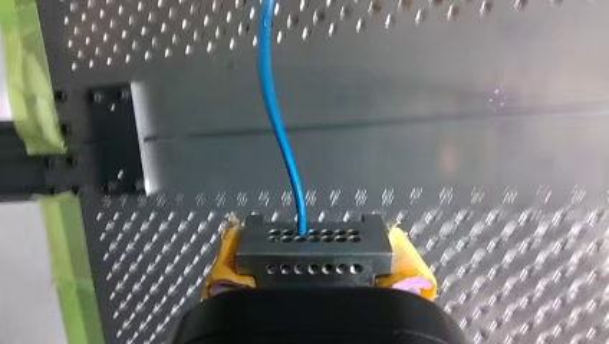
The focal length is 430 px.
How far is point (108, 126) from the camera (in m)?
0.38
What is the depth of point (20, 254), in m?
0.45
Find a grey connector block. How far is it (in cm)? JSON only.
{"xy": [313, 244], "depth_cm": 11.3}
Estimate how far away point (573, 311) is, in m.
0.29
